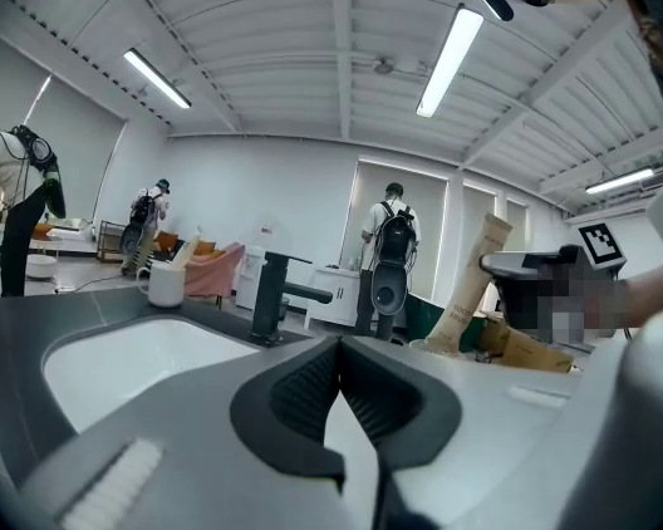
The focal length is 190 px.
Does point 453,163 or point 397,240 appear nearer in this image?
point 397,240

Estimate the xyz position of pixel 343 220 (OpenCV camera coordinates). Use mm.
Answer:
(180, -684, 2838)

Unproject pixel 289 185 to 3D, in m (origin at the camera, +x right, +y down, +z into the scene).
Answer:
(-0.686, -1.269, 2.840)

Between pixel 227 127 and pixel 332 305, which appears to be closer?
pixel 332 305

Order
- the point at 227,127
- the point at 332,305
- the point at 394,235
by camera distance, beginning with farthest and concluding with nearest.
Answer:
the point at 227,127
the point at 332,305
the point at 394,235

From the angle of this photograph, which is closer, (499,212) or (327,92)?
(327,92)

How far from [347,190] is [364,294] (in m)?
1.71

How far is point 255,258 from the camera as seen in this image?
245.1cm

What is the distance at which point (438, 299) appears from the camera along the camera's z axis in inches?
108.26

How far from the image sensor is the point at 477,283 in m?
0.21

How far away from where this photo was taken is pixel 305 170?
110.86 inches

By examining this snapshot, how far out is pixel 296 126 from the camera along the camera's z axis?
2.56 meters

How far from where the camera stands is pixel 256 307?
38.9 centimetres

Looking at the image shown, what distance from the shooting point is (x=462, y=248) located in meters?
2.75

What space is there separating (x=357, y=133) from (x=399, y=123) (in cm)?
66.6

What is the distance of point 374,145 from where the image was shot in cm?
251.6

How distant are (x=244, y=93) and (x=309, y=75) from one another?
1079mm

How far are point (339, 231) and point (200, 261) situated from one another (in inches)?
76.58

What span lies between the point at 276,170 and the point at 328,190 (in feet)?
3.09

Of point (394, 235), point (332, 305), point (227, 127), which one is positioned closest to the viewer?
point (394, 235)

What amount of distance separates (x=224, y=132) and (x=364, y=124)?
98.11 inches

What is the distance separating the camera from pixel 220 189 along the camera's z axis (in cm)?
290.9

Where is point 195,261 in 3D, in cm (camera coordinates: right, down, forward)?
(-165.1, -0.9, 204.4)
